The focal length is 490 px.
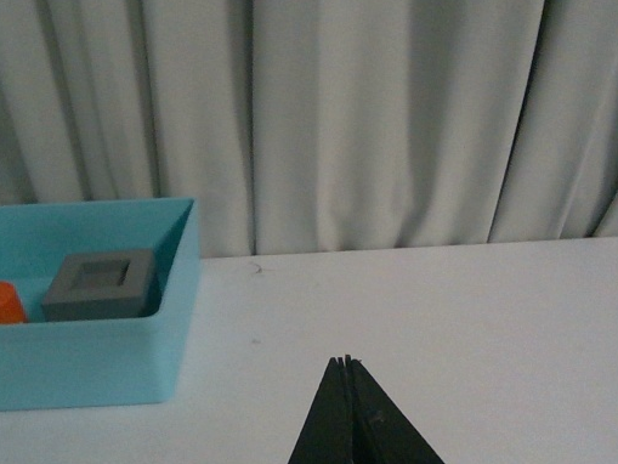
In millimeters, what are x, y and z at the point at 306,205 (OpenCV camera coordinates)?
(-4, -32, 616)

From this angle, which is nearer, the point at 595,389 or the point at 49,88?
the point at 595,389

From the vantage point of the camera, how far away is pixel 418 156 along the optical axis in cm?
61.6

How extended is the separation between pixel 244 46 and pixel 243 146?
110 millimetres

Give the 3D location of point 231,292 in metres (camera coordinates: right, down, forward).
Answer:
(-0.094, 0.073, 0.576)

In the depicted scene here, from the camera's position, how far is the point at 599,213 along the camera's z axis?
685 mm

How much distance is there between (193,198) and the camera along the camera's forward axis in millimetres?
572

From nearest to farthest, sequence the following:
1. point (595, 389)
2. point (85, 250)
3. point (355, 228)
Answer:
1. point (595, 389)
2. point (85, 250)
3. point (355, 228)

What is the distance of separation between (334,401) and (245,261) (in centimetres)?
56.3

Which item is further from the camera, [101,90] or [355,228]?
[355,228]

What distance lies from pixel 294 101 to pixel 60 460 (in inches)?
16.26

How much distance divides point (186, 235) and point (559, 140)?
45.1cm

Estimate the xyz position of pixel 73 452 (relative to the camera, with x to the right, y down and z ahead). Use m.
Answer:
(-0.194, 0.181, 0.377)

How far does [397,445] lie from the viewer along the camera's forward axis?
0.071m

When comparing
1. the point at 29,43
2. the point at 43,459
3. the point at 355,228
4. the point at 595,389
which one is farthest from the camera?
the point at 355,228

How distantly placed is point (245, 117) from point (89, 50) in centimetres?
17.7

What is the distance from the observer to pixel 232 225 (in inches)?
24.77

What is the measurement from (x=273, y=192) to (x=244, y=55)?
0.529 feet

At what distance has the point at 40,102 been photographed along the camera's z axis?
0.523m

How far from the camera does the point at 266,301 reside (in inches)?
22.13

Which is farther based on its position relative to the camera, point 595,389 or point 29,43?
point 29,43

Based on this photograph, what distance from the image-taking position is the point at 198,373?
18.05 inches

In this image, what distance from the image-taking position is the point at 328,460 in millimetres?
68
